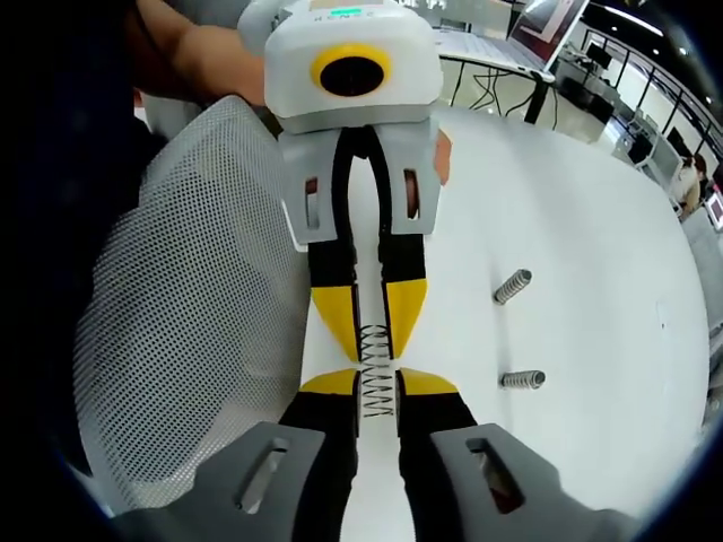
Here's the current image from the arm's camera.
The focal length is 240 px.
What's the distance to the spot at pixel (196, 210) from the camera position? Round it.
About 15 cm.
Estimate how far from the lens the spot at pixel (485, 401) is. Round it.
About 17 cm.
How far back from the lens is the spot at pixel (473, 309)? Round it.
About 22 cm.
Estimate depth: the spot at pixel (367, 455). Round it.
About 16 cm.
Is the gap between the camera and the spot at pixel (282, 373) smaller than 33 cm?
Yes.
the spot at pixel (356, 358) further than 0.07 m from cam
Yes.
